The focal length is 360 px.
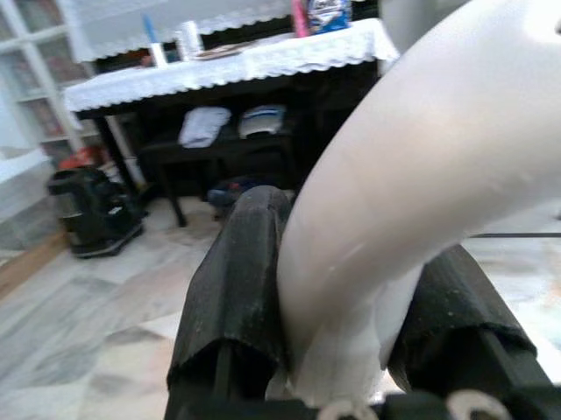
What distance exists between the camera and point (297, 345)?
68mm

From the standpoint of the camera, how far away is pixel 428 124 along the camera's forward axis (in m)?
0.064

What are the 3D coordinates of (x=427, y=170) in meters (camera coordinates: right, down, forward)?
(0.027, -0.006, 0.064)

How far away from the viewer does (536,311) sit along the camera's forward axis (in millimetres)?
959

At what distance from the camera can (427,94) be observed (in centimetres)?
6.4

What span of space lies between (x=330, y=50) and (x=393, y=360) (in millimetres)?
1295

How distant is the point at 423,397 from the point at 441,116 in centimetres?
5.1

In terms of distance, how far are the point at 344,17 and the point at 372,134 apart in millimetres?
1352

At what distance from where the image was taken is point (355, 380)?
7.0cm

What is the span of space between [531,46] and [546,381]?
66mm

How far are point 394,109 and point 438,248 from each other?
0.096 feet

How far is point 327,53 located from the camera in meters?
1.232

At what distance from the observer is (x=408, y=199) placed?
0.066m

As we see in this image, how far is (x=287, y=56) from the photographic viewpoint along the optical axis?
1.268 m

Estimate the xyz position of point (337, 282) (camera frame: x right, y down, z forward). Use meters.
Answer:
(0.012, 0.016, 0.073)

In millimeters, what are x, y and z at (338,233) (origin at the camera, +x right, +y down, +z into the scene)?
(12, 6, 73)

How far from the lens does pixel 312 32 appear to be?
4.210 feet

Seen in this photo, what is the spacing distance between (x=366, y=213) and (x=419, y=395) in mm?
36
